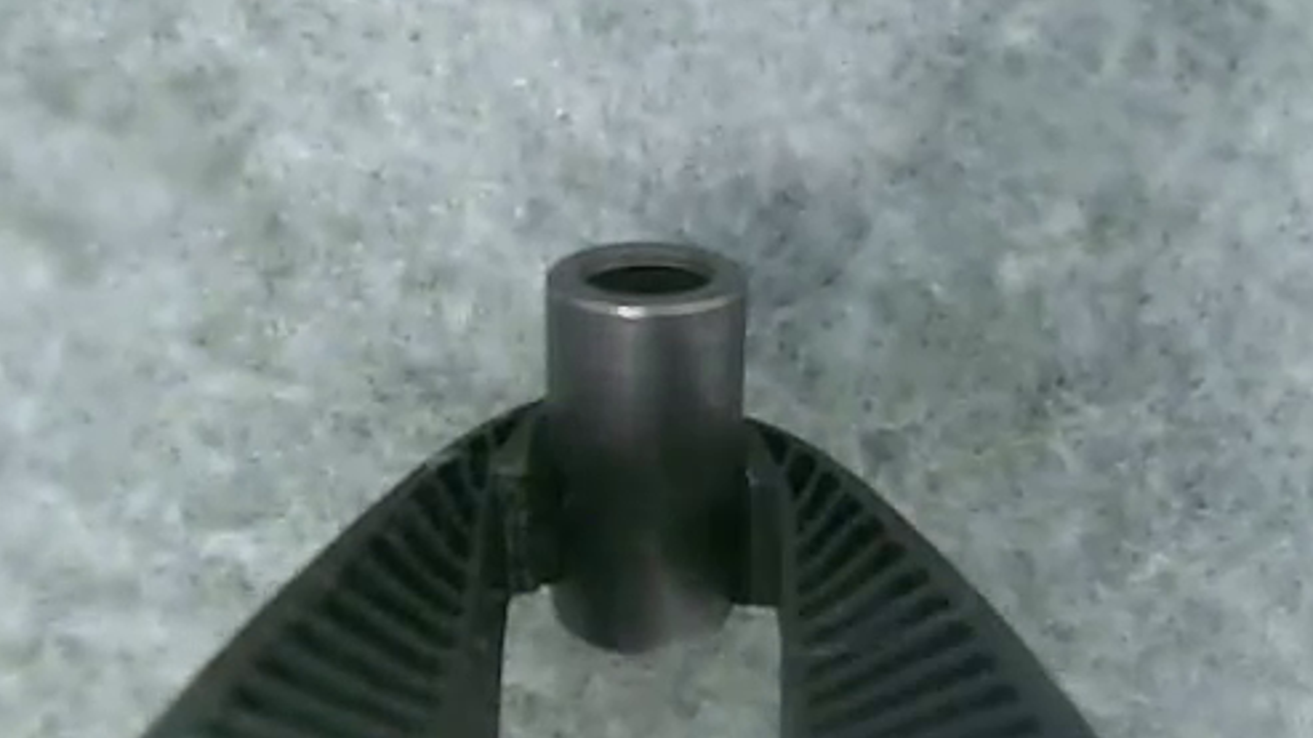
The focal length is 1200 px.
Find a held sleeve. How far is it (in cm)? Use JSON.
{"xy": [643, 334], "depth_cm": 10.8}
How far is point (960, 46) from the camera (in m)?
0.144
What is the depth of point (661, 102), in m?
0.139
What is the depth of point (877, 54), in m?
0.143
